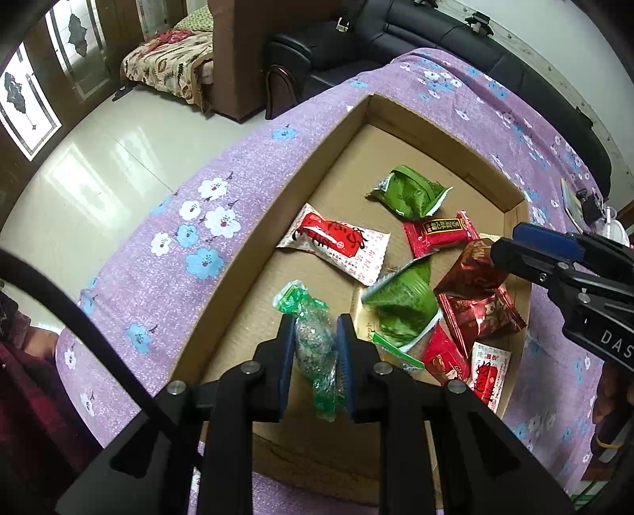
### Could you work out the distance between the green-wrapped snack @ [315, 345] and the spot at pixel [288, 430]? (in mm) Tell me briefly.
64 millimeters or so.

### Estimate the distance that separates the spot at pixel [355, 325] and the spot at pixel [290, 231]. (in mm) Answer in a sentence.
They're about 75 millimeters apart.

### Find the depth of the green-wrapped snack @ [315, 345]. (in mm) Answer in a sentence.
The depth is 128 millimeters.

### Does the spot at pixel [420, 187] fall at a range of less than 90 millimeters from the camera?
No.

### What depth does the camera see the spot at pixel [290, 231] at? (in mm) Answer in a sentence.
It's about 164 millimeters away.

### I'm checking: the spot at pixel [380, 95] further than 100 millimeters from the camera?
Yes.

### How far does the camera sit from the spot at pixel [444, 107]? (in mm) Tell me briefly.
Looks like 270 millimeters.

